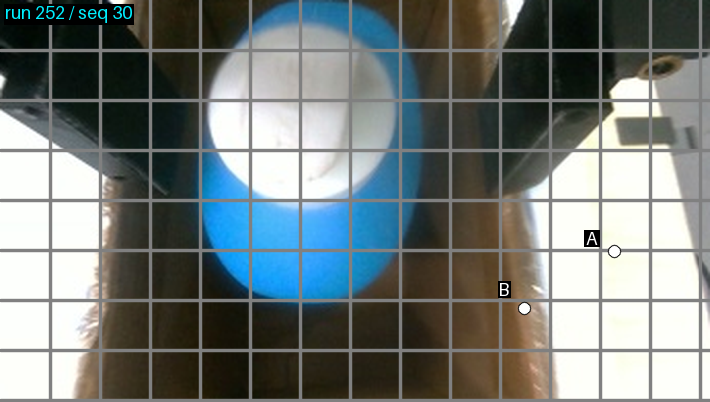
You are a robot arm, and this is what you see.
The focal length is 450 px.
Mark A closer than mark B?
No
